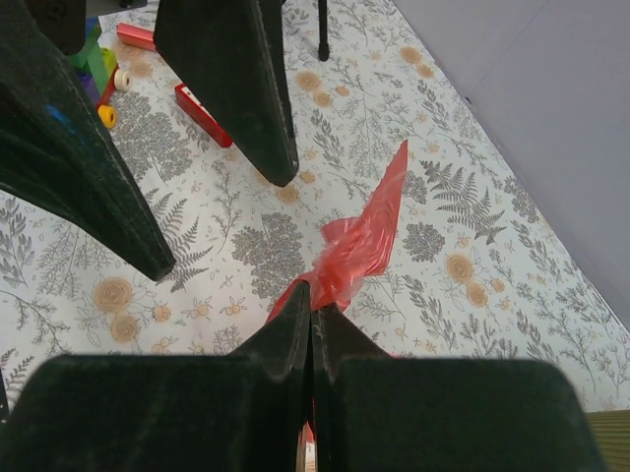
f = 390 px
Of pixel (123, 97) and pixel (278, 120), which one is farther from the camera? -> Pixel (123, 97).
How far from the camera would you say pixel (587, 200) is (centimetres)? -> Approx. 53 cm.
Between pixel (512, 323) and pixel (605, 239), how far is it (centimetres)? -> Approx. 18 cm.
